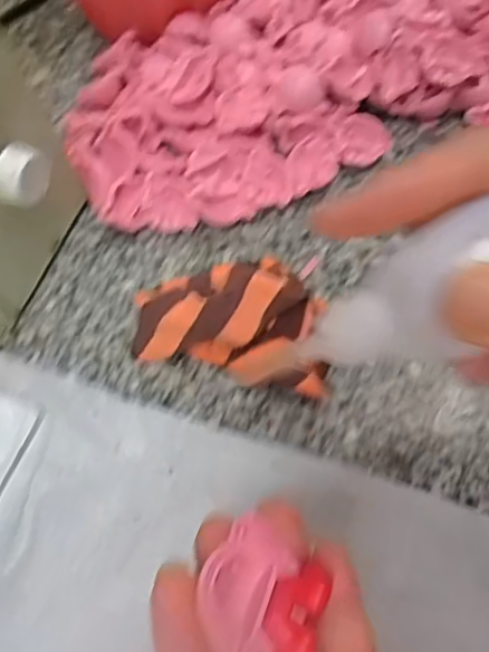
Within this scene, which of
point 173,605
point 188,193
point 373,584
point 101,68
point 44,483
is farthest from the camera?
point 101,68

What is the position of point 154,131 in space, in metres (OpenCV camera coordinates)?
(-0.052, -0.114, 0.382)

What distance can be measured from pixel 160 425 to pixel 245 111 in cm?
18.8

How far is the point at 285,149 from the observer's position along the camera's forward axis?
0.375m

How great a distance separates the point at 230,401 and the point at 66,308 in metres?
0.108

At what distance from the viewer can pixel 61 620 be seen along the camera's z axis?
28.0cm

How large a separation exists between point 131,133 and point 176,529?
0.226 meters

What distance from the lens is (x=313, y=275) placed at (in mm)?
353

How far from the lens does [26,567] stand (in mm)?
294

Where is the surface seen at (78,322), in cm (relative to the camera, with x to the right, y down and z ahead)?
(-9.0, -0.2, 35.8)

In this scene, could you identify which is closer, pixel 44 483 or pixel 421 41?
pixel 44 483

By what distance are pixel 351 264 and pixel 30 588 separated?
224mm

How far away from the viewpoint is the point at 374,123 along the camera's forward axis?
373 mm

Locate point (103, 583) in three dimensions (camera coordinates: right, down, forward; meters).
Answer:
(-0.061, 0.113, 0.286)

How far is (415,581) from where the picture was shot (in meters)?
0.272

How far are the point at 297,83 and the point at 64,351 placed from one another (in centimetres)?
19.8

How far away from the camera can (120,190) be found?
1.206 ft

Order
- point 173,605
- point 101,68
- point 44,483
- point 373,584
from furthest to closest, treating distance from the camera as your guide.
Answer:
point 101,68 > point 44,483 > point 373,584 > point 173,605

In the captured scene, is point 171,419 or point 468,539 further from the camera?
point 171,419

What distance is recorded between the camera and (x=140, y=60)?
0.417m

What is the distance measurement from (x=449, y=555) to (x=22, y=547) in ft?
0.626

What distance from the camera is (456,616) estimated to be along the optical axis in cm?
26.5

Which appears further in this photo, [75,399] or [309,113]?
[309,113]
